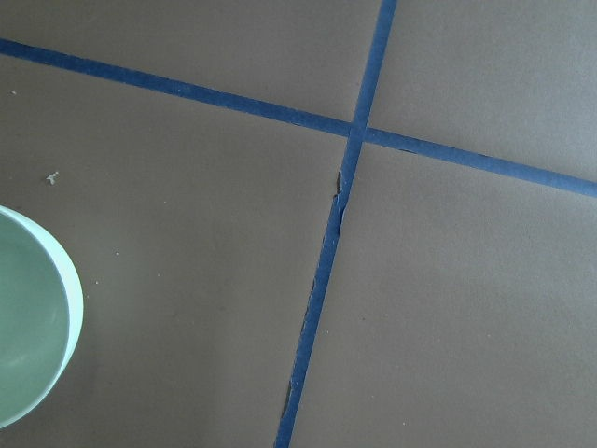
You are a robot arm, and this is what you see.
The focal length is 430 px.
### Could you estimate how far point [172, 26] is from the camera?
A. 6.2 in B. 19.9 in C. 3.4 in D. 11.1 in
D

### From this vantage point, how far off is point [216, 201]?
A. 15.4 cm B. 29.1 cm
B

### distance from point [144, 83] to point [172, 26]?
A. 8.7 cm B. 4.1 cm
B

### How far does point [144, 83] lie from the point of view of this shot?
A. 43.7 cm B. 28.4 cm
B

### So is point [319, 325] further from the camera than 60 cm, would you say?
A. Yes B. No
B

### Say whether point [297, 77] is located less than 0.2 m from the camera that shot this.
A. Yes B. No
B

